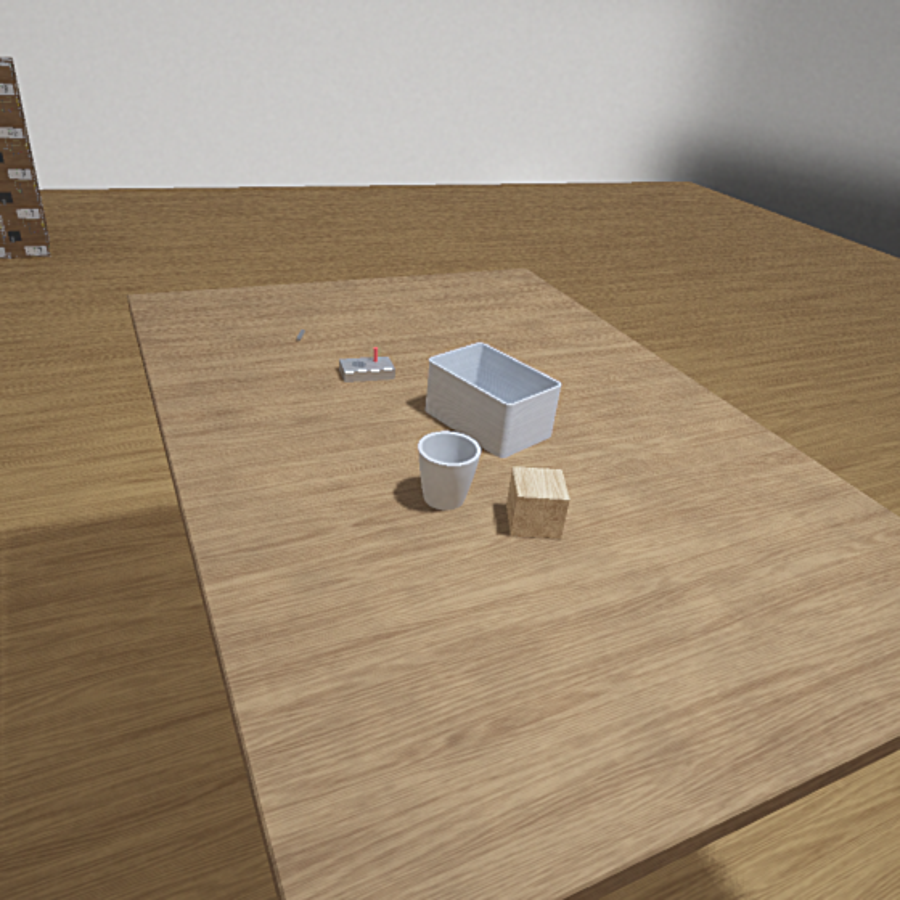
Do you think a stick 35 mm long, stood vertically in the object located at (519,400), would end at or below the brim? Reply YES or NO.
YES
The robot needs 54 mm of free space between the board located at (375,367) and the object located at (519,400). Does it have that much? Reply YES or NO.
YES
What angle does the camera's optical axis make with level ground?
32°
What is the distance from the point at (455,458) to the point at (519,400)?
107 mm
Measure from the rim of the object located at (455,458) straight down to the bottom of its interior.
58 mm
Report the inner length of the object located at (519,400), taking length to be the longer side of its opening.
135 mm
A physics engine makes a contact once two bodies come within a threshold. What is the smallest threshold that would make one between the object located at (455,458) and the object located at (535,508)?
35 mm
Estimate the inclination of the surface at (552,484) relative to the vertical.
90°
